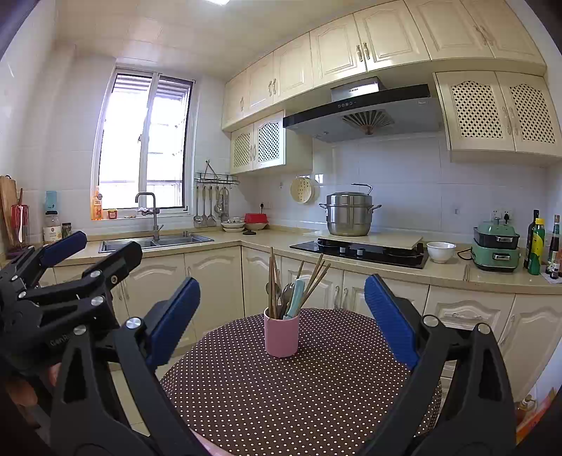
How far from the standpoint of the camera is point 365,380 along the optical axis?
0.330 meters

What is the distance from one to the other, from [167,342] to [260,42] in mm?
1964

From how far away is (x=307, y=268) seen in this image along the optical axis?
1116mm

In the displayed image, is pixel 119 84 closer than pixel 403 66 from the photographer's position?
No

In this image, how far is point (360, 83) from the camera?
3.319ft

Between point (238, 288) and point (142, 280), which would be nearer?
point (142, 280)

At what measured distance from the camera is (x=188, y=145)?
182.5 centimetres

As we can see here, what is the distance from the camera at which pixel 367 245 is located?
3.601 feet

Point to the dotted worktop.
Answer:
(316, 403)

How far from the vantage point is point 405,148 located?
1.197 m

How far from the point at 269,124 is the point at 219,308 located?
1481mm

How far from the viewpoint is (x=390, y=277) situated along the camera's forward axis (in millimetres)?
794

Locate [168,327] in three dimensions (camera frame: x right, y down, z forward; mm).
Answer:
(-47, 45, 72)

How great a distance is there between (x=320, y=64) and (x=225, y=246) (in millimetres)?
1381

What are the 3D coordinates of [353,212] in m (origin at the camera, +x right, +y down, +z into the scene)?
(0.395, -0.029, 1.161)

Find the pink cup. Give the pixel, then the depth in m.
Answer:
[282,335], 0.433 m

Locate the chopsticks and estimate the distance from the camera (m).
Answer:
[272, 281], 0.513 m

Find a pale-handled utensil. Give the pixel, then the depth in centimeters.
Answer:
[294,298], 47.0 centimeters

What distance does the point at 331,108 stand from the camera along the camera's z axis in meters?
1.035

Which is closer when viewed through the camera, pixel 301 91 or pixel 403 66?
pixel 403 66

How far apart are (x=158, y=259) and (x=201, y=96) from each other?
5.248 feet
